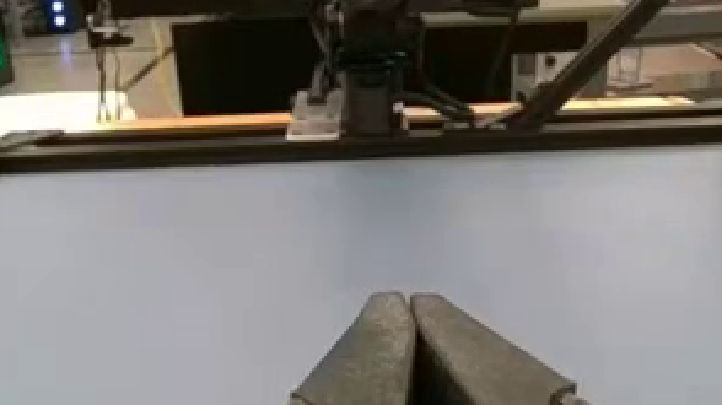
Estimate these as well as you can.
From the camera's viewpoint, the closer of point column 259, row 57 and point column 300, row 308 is point column 300, row 308.
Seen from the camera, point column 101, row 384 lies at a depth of 43.3 cm.
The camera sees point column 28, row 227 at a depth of 65.5 cm.
